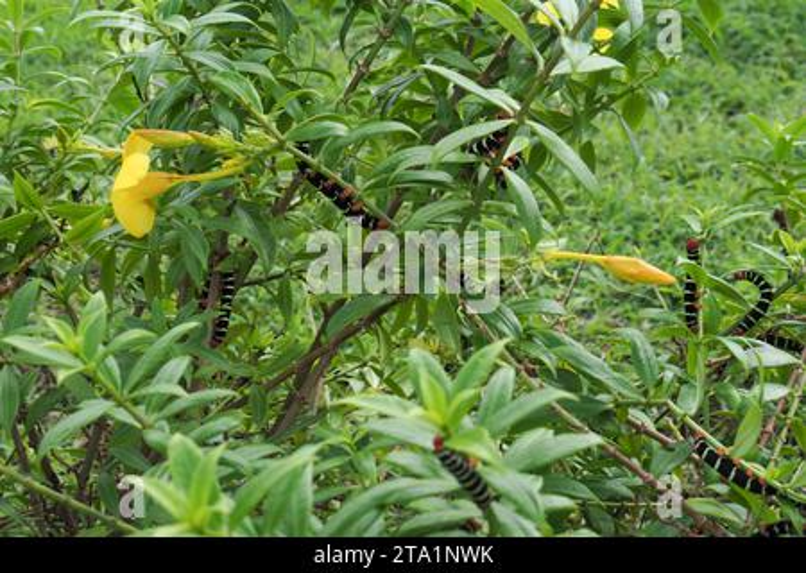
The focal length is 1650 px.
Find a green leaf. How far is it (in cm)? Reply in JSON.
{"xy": [380, 500], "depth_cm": 81.0}
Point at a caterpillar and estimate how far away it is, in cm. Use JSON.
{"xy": [692, 289], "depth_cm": 108.4}
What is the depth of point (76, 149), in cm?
110.1
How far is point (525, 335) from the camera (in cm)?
100.2
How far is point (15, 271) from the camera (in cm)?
108.9
